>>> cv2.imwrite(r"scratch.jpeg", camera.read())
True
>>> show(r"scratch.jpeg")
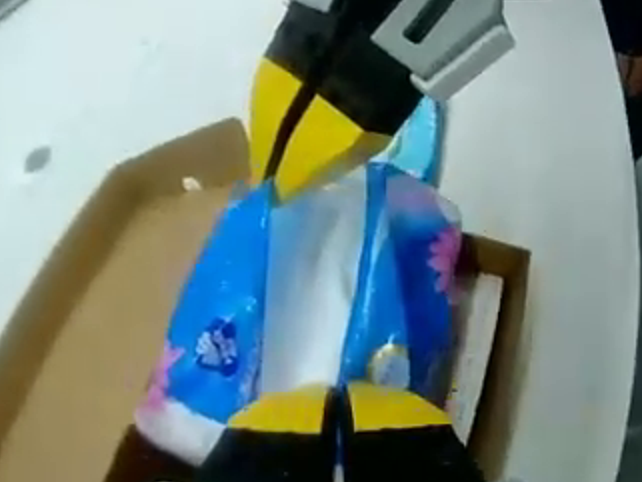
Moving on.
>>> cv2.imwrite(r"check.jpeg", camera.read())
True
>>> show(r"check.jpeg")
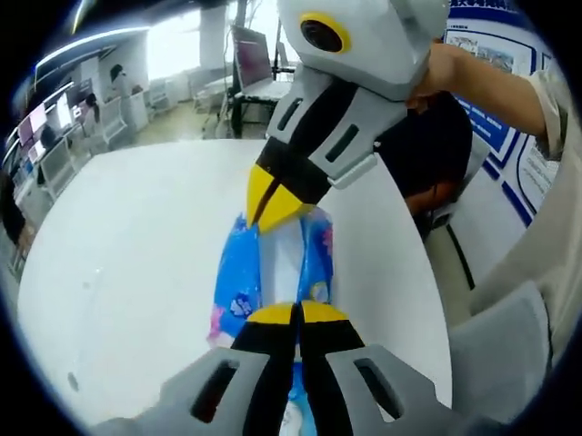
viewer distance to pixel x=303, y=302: 106mm
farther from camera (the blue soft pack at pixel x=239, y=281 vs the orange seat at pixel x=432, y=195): the orange seat
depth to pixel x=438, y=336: 181mm
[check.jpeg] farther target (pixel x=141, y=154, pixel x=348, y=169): pixel x=141, y=154
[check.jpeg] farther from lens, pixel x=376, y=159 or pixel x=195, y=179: pixel x=195, y=179
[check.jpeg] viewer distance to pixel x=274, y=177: 122mm
